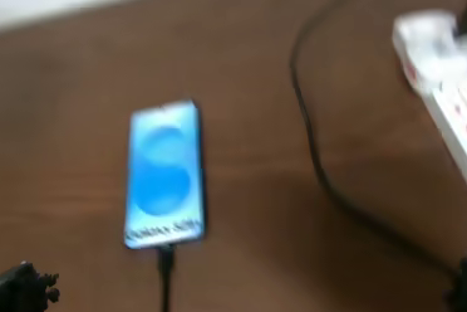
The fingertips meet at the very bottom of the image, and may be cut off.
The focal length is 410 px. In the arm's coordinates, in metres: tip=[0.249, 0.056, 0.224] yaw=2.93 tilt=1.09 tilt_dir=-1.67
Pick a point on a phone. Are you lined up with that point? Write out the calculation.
Phone: at (163, 193)
Going straight down, the gripper lands: below the image
Gap right in the image ≈ -0.115 m
Gap up in the image ≈ 0.168 m
Image right, in the arm's axes = (cos(yaw), sin(yaw)) = (cos(2.93), sin(2.93)) = (-0.978, 0.210)
Image up, in the arm's axes = (-sin(yaw), cos(yaw)) = (-0.210, -0.978)
Move = gap right * image right + gap up * image up = -0.115 * (-0.978, 0.210) + 0.168 * (-0.210, -0.978) = (0.077, -0.188) m
Target = tip + move = (0.249, 0.056) + (0.077, -0.188) = (0.326, -0.132) m
Length of the move = sqrt(0.077^2 + (-0.188)^2) = 0.203 m
Lined up (within 0.02 m)? 0.203 >= 0.02, so no
